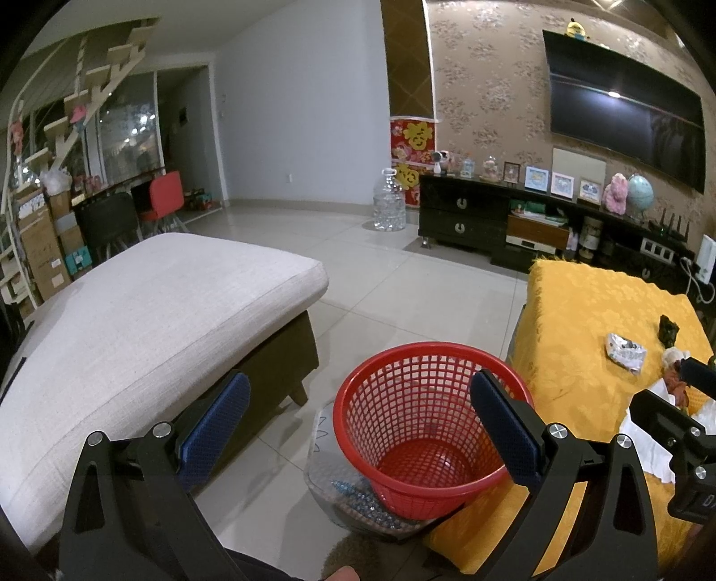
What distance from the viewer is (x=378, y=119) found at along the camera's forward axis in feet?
5.73

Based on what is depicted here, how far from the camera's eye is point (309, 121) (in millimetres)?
2061

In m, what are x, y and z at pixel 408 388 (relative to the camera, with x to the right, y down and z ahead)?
(0.068, 0.125, 0.362)

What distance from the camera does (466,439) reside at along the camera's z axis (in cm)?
34.4

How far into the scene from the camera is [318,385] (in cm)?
79.4

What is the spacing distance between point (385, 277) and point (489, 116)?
1258 mm

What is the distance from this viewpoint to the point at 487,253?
1.48 metres

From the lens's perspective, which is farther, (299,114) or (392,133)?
(299,114)

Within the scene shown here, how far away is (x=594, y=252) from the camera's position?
1136 mm

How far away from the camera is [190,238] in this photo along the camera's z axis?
70.7 cm

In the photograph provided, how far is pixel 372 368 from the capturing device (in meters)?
0.33

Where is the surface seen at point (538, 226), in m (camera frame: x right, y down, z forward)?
(0.933, -0.368, 1.184)

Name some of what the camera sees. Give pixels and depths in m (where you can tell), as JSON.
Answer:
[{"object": "crumpled printed wrapper", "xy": [624, 351]}, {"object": "tiled floor", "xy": [394, 277], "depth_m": 1.315}, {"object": "grey cushioned bench", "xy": [148, 322], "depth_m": 0.364}, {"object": "water jug", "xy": [389, 206]}, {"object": "clear container", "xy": [354, 501]}, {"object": "dark TV cabinet", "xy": [477, 216], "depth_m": 1.321}]

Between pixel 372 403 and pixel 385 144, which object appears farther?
pixel 385 144

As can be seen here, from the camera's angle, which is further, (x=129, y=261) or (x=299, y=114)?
(x=299, y=114)

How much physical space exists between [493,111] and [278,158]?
2.04 m

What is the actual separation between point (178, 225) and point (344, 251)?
1811 mm

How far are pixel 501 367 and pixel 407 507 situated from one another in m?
0.19
